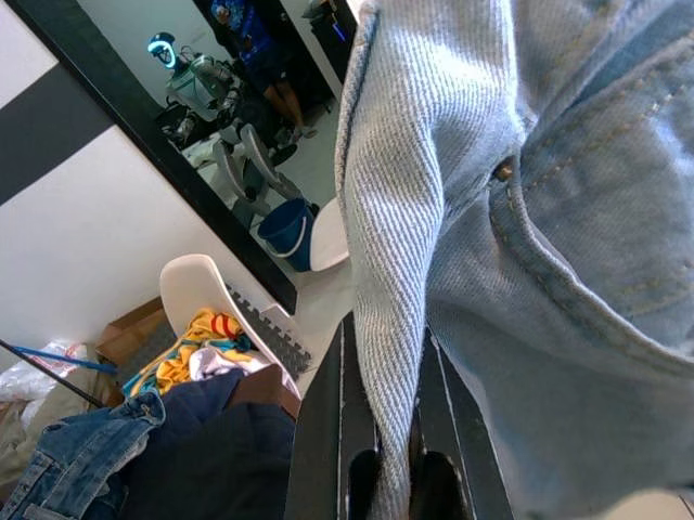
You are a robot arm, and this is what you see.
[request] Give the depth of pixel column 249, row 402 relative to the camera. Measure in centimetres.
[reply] Roughly 59.8 centimetres.
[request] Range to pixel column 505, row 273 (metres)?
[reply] The depth is 0.106 metres.
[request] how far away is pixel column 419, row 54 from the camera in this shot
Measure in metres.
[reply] The depth is 0.075 metres.
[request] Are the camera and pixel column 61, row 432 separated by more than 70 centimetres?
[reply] No
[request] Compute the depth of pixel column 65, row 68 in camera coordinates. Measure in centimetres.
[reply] Its depth is about 124.8 centimetres.
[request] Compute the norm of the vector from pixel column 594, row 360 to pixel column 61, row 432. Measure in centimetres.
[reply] Best guess: 54.4 centimetres.
